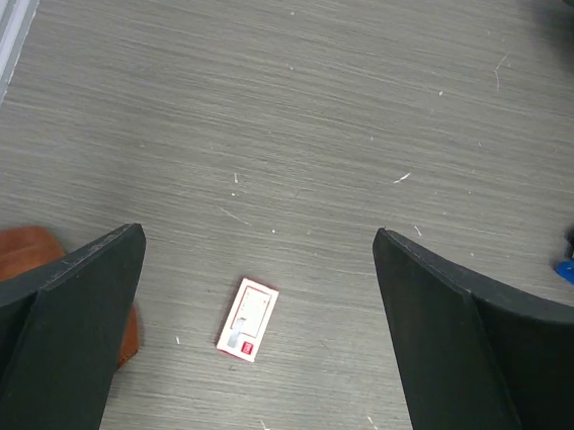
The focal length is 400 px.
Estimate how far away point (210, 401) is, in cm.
36.2
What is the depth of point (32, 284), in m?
0.088
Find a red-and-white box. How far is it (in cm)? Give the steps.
Location: (255, 301)
Edges: (234, 356), (261, 285)
Size in the image = sqrt((261 - 234)^2 + (356 - 285)^2) = 76 px
True size ≈ 6.8 cm
Depth = focal length * true size / size in the image = 400 * 6.8 / 76 = 35.8 cm
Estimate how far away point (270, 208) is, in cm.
41.2
